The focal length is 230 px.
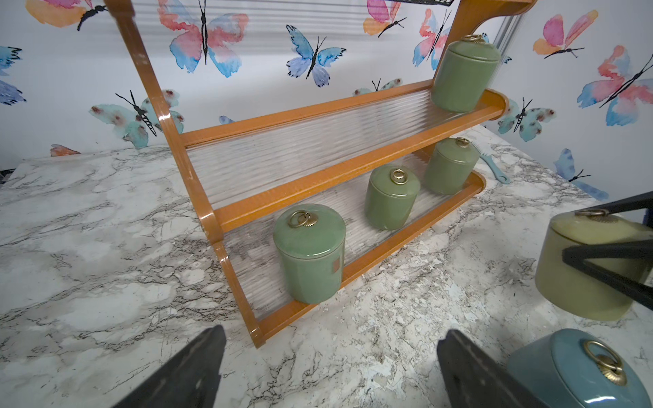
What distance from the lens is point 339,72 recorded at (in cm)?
54.8

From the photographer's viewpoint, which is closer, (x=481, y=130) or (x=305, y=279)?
(x=305, y=279)

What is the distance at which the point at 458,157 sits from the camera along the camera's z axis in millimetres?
382

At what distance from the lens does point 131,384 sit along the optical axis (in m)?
0.233

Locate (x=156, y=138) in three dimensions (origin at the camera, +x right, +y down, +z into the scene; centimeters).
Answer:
(-37.2, -13.9, 49.0)

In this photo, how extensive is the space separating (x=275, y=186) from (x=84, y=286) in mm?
296

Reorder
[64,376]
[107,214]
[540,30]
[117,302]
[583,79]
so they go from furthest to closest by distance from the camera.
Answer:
[540,30] > [583,79] > [107,214] > [117,302] > [64,376]

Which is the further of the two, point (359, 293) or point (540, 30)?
point (540, 30)

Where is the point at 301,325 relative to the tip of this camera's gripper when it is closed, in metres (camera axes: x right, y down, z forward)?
(-0.035, 0.087, 0.188)

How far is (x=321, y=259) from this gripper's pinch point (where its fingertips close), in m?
0.133

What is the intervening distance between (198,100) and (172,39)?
10.1cm

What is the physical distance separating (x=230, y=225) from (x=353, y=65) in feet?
1.697

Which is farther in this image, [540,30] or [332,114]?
[540,30]

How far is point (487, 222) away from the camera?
0.428 m

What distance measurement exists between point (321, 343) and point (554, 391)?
227mm

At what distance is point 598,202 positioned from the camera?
19.62 inches

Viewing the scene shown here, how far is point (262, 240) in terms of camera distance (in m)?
0.355

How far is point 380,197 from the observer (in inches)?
12.95

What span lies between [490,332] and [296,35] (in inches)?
22.71

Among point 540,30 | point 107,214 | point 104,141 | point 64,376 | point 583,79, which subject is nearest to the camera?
point 64,376

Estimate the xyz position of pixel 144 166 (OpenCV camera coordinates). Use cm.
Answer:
(-36.7, -7.5, 45.2)

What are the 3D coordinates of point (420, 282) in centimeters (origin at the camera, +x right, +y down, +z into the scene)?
(13.3, 10.2, 33.6)

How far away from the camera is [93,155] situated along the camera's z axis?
45.5 cm

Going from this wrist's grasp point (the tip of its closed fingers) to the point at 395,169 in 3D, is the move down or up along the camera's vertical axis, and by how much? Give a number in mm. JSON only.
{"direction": "up", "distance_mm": 101}

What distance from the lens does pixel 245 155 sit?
250 millimetres

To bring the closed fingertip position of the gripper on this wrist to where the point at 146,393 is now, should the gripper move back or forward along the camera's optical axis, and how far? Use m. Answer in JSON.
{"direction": "back", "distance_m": 0.036}

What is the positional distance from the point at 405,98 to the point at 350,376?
0.385 metres
